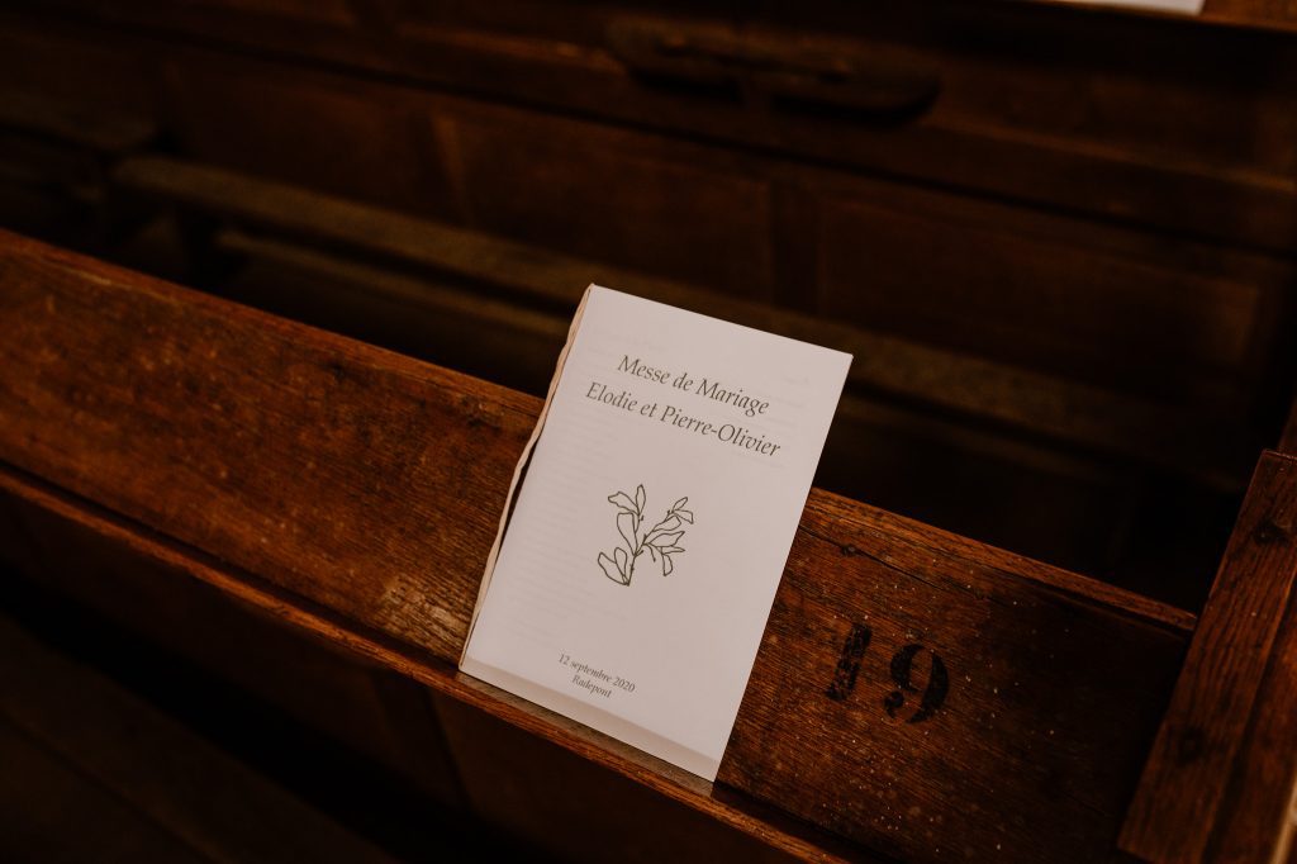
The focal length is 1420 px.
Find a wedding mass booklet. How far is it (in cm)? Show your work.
Pixel: (654, 523)
Edges: (592, 725), (716, 321)
Span in pixels = sqrt((716 - 592)^2 + (725 - 321)^2) = 423 px
Actual span ≈ 20.3 cm
Depth = focal length * actual span / span in pixels = 1420 * 20.3 / 423 = 68.1 cm
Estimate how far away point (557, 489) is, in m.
0.700
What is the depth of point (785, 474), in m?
0.663
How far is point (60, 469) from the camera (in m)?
0.827
